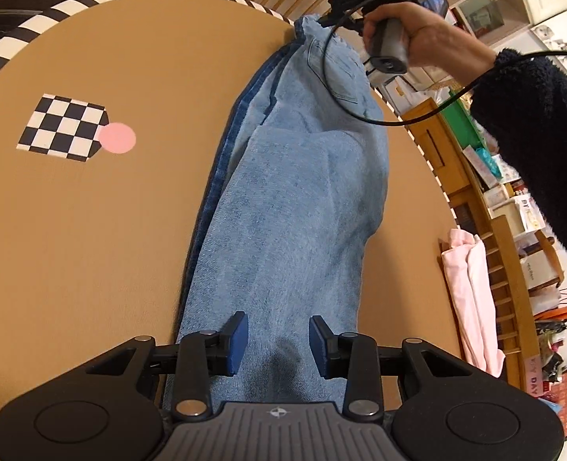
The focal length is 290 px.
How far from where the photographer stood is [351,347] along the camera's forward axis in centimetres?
9.8

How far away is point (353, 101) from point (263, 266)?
12.42 inches

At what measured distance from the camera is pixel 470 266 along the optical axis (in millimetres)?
443

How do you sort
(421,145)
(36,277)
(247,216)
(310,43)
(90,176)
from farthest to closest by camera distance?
(421,145) → (310,43) → (247,216) → (90,176) → (36,277)

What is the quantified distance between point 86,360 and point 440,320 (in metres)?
0.433

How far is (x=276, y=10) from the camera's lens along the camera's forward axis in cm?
91.0

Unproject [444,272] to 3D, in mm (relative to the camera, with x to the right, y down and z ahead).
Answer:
(276, 68, 441)

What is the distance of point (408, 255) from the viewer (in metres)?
0.373

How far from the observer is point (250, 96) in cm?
26.2

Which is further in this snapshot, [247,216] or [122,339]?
[247,216]

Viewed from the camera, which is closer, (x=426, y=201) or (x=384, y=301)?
(x=384, y=301)

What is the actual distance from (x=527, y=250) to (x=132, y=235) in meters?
1.146

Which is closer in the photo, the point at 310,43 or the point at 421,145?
the point at 310,43

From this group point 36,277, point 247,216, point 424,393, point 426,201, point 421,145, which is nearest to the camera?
point 424,393

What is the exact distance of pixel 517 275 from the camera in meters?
0.698

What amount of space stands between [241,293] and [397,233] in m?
0.277

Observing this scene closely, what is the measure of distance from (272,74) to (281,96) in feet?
0.151

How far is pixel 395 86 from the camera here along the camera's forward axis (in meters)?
1.178

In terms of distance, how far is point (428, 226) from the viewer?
47.7 cm

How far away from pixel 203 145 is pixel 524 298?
97.5cm

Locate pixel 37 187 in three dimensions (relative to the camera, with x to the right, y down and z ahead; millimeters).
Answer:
(-137, -27, 119)

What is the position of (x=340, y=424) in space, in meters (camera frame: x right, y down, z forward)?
(0.013, 0.041, 0.052)

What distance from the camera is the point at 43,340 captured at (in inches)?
3.83
